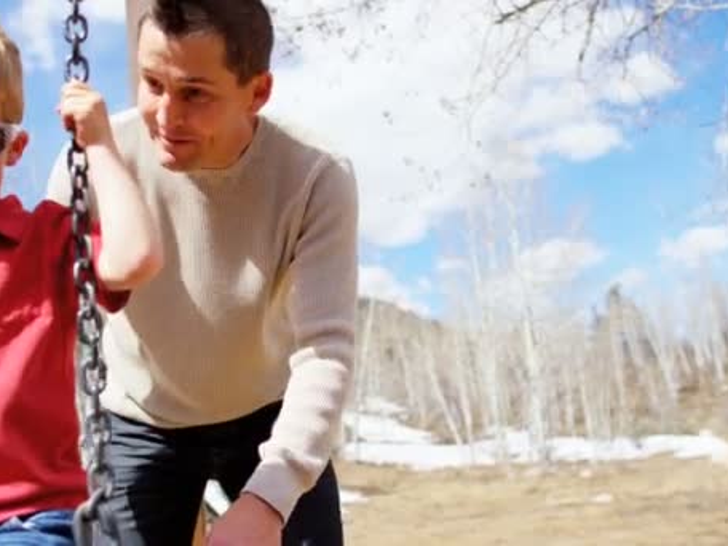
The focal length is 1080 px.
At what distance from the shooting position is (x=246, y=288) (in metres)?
1.80

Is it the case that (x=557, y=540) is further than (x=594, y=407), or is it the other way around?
(x=594, y=407)

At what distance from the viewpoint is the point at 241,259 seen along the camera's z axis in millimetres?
1806

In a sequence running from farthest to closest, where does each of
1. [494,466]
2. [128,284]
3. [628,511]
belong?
1. [494,466]
2. [628,511]
3. [128,284]

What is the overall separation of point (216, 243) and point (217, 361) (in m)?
0.20

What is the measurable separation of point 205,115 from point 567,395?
41462 mm

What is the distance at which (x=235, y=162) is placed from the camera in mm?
1809

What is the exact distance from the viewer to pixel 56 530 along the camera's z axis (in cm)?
125

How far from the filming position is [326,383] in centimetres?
151

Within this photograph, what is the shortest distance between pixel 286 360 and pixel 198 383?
0.17m

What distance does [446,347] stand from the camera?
44.1 meters

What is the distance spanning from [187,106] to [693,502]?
14.6 metres

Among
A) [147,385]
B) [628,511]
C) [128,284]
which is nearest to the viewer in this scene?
[128,284]

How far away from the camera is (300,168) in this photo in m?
1.80

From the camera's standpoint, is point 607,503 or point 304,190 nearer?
point 304,190

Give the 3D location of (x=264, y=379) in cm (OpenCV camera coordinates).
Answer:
(-18, 19, 189)

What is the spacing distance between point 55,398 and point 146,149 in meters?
0.62

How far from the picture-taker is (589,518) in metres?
13.5

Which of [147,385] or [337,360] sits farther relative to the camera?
[147,385]

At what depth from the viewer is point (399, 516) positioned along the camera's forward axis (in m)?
17.4

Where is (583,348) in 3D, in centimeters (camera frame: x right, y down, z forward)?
(866, 299, 4270)

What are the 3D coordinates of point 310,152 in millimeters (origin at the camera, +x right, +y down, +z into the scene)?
(-91, -204, 1831)

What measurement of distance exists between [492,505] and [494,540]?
7.09 m
